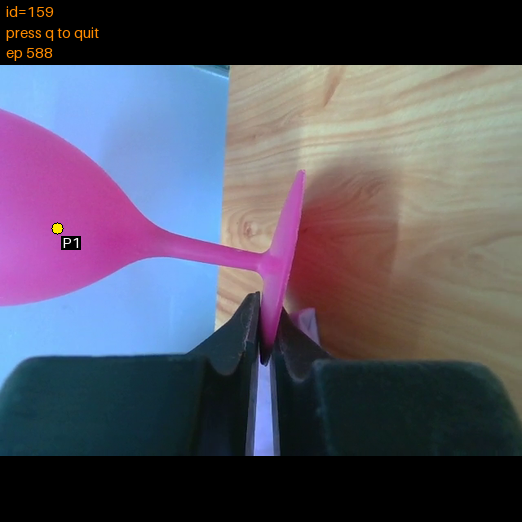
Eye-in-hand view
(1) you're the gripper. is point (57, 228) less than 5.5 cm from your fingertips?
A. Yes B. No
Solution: B
